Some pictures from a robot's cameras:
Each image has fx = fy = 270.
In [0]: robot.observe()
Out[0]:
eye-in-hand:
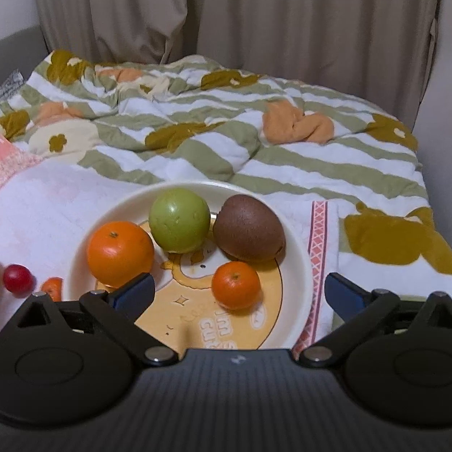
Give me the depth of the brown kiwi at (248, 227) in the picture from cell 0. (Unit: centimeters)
21.7 centimeters
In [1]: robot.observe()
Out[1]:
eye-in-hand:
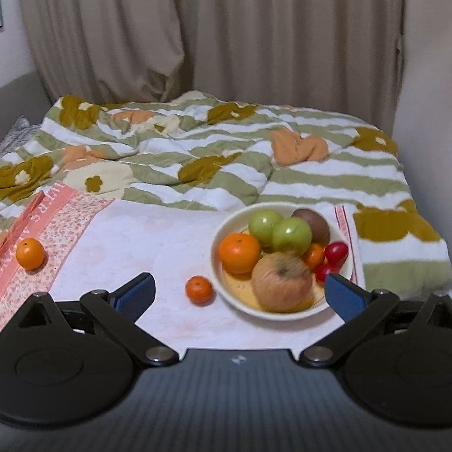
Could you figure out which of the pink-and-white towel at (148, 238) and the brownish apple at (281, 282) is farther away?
the pink-and-white towel
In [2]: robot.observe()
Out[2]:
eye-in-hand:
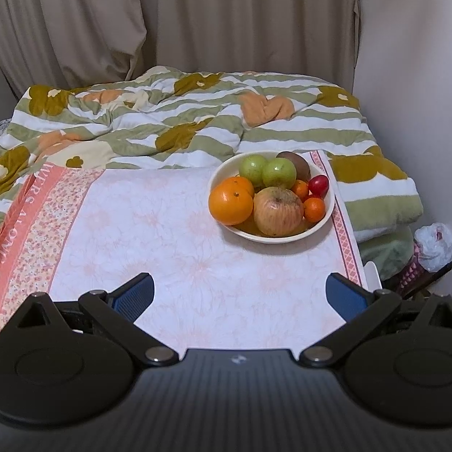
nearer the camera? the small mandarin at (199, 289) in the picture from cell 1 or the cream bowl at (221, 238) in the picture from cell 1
the small mandarin
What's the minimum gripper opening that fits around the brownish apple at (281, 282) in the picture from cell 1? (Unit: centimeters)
7.2 centimeters
